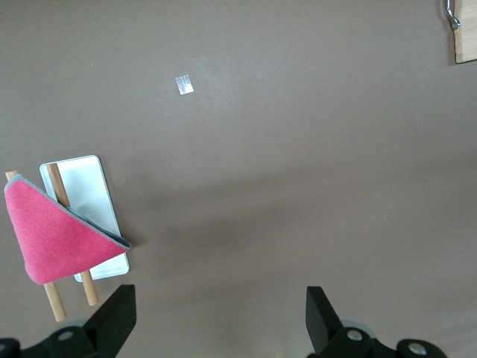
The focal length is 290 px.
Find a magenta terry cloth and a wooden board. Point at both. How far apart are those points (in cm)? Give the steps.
Magenta terry cloth: pixel (62, 245), depth ≈ 43.2 cm
Wooden board: pixel (463, 33), depth ≈ 53.0 cm
Difference across the image ≈ 77.4 cm
Depth difference = 53.0 − 43.2 = 9.8 cm
Straight-line distance = √(difference across the image² + depth difference²) = √(77.4² + 9.8²) = 78.0 cm
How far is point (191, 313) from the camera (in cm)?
60.2
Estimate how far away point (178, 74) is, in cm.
51.6
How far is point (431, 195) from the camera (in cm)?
59.0
